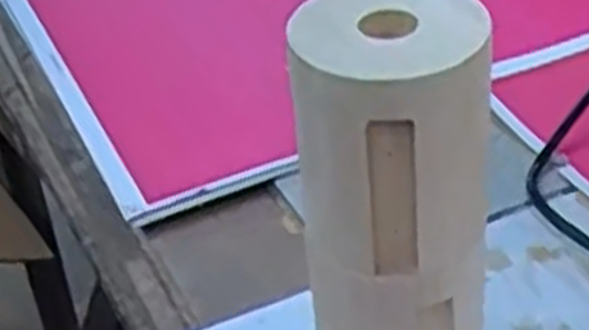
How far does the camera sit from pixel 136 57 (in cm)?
123.0

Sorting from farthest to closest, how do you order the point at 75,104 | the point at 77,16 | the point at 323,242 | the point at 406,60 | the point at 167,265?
the point at 77,16 → the point at 75,104 → the point at 167,265 → the point at 323,242 → the point at 406,60

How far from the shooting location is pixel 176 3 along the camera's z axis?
1215 millimetres

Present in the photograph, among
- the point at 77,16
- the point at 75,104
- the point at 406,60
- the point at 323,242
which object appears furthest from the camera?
the point at 77,16

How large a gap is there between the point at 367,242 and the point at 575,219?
0.223m

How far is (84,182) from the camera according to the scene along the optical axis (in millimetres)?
734

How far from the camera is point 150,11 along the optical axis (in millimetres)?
1195

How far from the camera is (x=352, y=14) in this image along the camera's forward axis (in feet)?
1.423

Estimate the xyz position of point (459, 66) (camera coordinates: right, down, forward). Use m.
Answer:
(0.062, -0.037, 0.407)

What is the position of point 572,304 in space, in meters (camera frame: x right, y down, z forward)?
(0.148, 0.074, 0.570)

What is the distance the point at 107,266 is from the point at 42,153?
0.525ft

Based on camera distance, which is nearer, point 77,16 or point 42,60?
point 42,60

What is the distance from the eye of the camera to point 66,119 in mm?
780

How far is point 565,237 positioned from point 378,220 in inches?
8.46

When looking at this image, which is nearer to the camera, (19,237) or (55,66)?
(55,66)

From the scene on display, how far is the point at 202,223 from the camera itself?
0.667 metres

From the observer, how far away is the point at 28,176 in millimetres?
1054

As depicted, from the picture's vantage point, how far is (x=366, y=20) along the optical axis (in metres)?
0.433

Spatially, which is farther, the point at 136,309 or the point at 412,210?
the point at 136,309

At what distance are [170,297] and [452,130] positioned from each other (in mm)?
260

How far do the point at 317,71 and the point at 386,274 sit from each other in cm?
9.8

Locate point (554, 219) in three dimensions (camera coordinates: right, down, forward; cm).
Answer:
(15.2, 3.2, 62.8)
